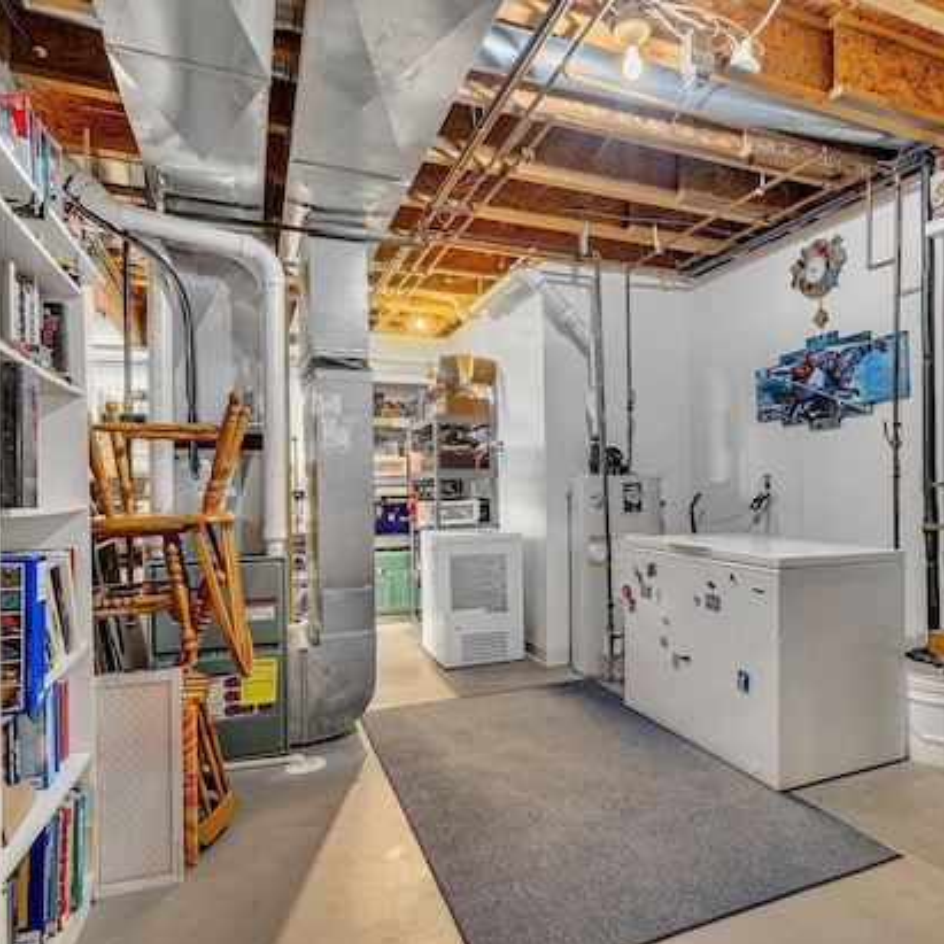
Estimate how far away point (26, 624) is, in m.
1.510
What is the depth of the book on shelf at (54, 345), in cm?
191.1
